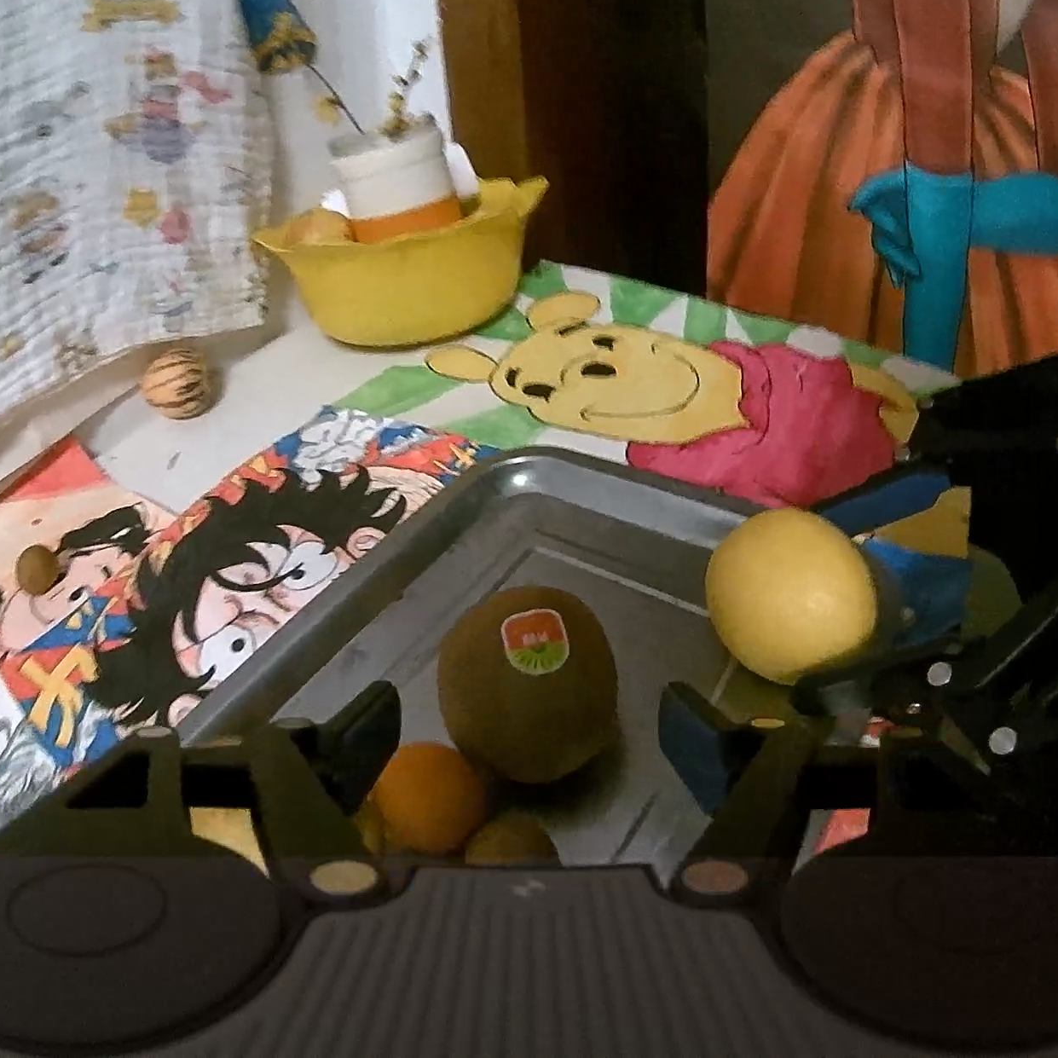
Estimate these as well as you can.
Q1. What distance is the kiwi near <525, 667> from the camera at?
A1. about 0.173 meters

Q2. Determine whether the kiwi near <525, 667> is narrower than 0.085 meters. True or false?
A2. true

